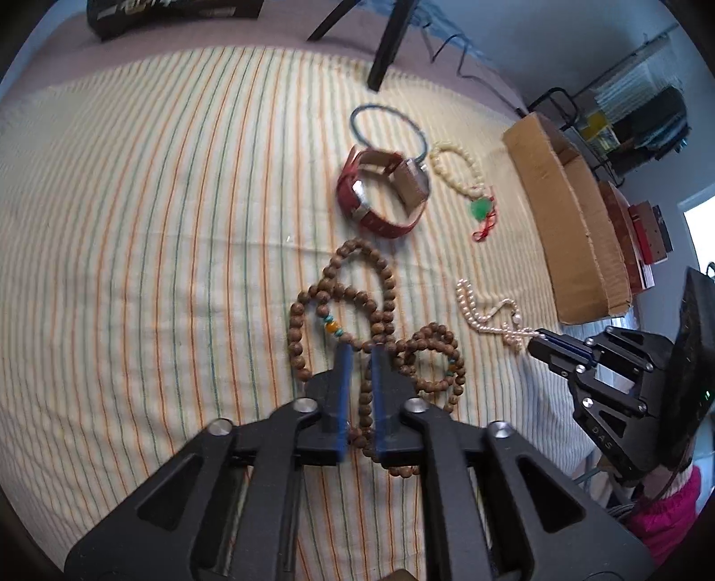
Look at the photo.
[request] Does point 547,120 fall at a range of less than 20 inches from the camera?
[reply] Yes.
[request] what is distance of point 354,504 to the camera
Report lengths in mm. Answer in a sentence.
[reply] Seen from the camera, point 354,504 lies at a depth of 114 millimetres.
